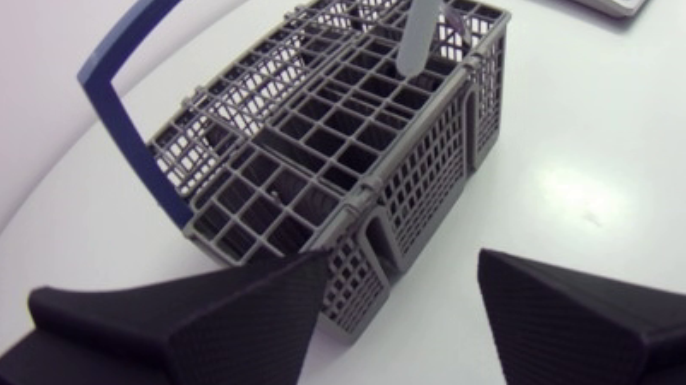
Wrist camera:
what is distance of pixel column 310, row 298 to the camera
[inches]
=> roughly 3.9 inches
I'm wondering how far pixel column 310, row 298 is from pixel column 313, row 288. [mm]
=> roughly 3 millimetres
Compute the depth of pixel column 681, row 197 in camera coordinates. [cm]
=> roughly 22.3 centimetres
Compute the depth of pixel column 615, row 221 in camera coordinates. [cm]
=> roughly 23.4 centimetres
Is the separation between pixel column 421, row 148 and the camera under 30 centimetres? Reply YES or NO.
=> YES
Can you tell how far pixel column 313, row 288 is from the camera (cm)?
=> roughly 10.0 centimetres
